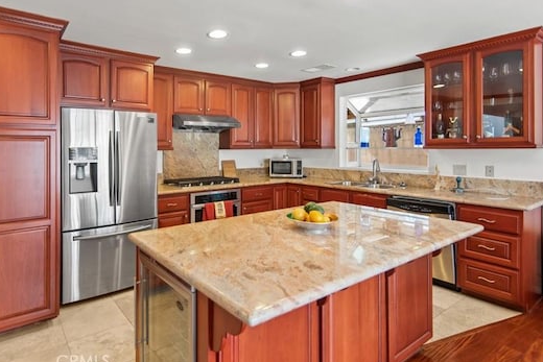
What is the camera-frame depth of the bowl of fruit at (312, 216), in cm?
189.3
